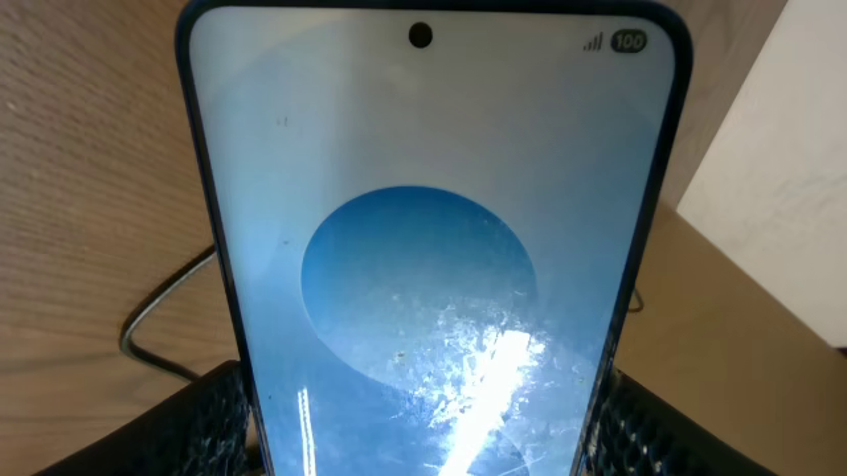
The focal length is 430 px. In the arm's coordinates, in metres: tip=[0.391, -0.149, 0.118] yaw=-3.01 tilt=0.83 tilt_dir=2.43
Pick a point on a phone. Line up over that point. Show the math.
Phone: pixel (433, 136)
Where the gripper would land: (423, 390)
Gap right in the picture ~ 0.016 m
Gap up in the picture ~ 0.051 m
Picture right, in the arm's axes = (cos(yaw), sin(yaw)) = (cos(-3.01), sin(-3.01)) = (-0.991, -0.131)
Picture up, in the arm's axes = (-sin(yaw), cos(yaw)) = (0.131, -0.991)
Move = gap right * picture right + gap up * picture up = 0.016 * (-0.991, -0.131) + 0.051 * (0.131, -0.991) = (-0.009, -0.053) m
Goal = tip + move = (0.391, -0.149) + (-0.009, -0.053) = (0.382, -0.202) m
Distance to move = sqrt((-0.009)**2 + (-0.053)**2) = 0.054 m
Lined up already (within 0.02 m)? 0.054 >= 0.02, so no
